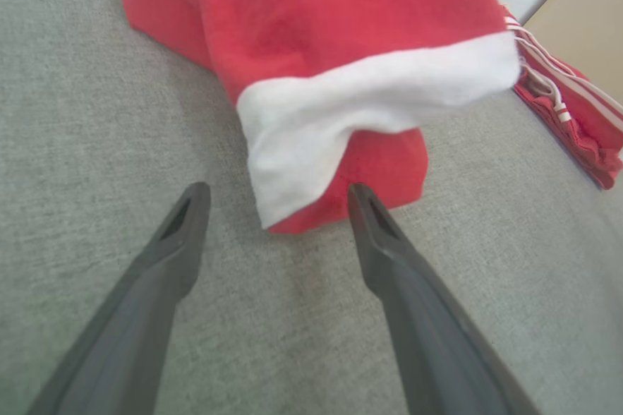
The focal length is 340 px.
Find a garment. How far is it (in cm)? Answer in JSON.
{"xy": [590, 121], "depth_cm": 27.6}
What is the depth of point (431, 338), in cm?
6.3
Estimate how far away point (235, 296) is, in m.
0.097
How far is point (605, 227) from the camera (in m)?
0.231
